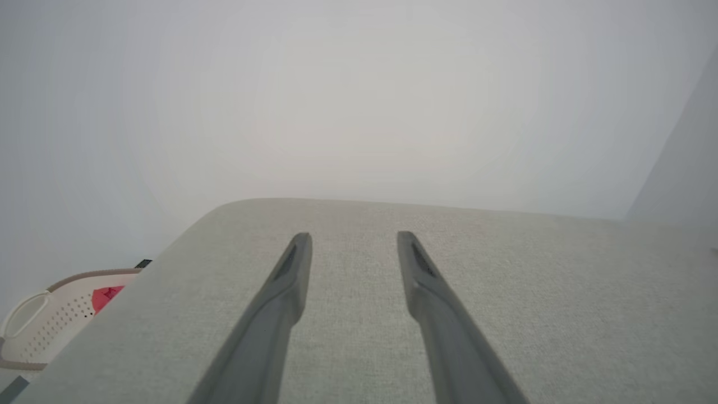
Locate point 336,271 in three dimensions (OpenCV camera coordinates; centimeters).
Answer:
(-2.3, 8.3, 29.8)

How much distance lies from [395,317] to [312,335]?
7.5cm

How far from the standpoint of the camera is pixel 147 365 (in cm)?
21.7

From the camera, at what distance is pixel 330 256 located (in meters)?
0.319

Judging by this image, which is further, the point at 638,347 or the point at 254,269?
the point at 254,269

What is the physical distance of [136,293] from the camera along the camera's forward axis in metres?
0.289

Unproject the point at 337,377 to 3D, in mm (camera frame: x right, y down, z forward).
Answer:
(-15, 140, 208)

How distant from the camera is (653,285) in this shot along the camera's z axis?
0.851 ft

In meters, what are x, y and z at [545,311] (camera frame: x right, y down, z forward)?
(0.169, 0.105, 0.243)

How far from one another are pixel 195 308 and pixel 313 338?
125 mm

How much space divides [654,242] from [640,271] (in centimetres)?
7.7

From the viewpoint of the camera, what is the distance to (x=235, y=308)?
263mm

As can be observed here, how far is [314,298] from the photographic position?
0.269 m

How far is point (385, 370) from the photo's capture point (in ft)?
0.691

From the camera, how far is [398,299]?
26.2cm

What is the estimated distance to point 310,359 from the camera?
0.220 m

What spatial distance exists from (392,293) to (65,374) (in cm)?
28.6

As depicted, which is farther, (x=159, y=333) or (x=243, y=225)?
(x=243, y=225)

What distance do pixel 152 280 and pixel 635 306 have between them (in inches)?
19.37

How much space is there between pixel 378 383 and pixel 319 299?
92 millimetres
